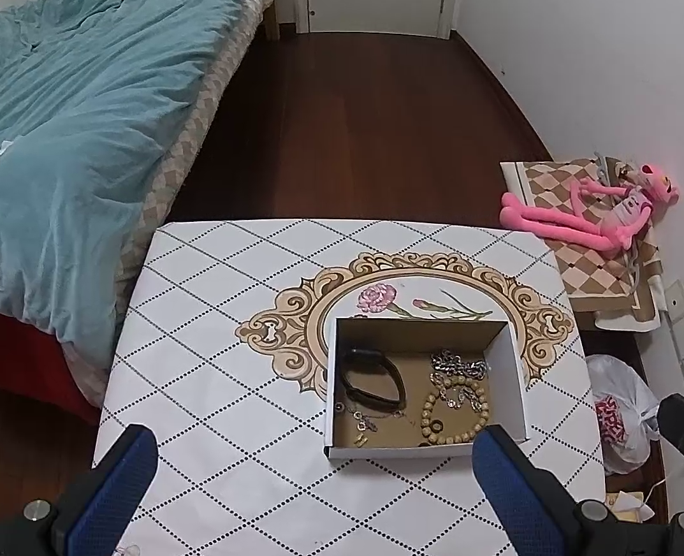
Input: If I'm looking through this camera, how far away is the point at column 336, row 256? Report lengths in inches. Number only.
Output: 19.2
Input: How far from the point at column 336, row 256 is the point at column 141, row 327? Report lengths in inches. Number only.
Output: 10.0
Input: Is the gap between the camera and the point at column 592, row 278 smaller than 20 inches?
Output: no
